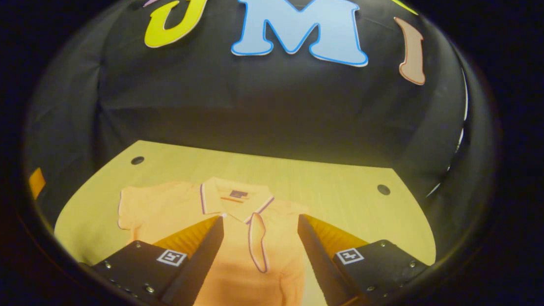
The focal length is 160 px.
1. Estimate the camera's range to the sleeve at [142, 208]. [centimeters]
about 25.1 cm
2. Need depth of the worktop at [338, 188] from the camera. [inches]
about 15.7 in
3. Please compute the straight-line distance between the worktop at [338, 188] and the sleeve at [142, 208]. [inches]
about 20.1 in
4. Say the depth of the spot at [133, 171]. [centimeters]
about 34.7 cm
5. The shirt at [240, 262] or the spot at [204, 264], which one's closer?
the spot at [204, 264]
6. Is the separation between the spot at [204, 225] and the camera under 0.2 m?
yes
